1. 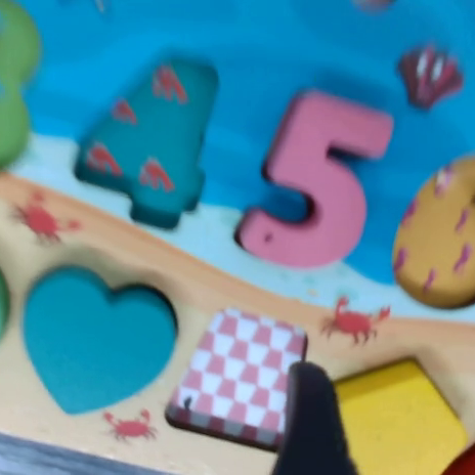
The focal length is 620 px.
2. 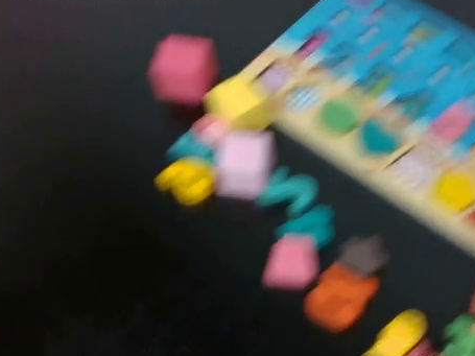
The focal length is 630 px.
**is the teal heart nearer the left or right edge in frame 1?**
left

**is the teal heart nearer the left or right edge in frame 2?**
right

